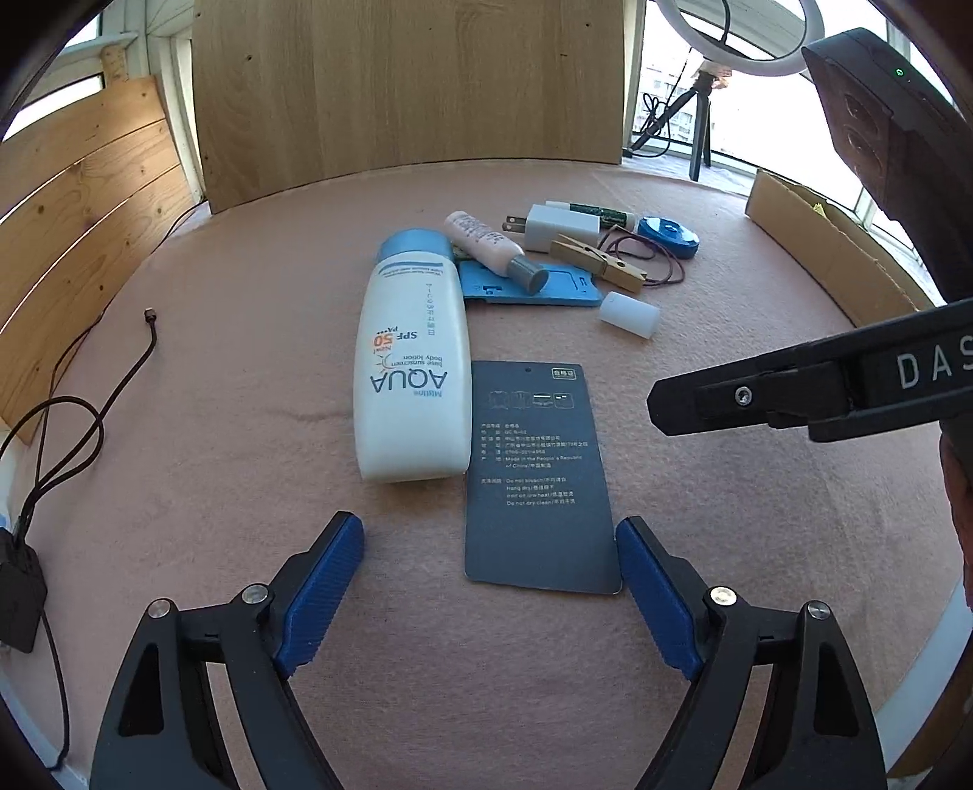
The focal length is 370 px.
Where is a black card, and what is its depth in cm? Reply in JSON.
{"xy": [539, 511], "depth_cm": 12.3}
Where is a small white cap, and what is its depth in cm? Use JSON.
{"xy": [623, 311], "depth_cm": 17.4}
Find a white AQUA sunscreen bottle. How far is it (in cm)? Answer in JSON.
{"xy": [413, 388], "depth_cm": 12.8}
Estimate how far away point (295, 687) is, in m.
0.084
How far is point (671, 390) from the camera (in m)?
0.109
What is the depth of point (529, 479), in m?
0.130
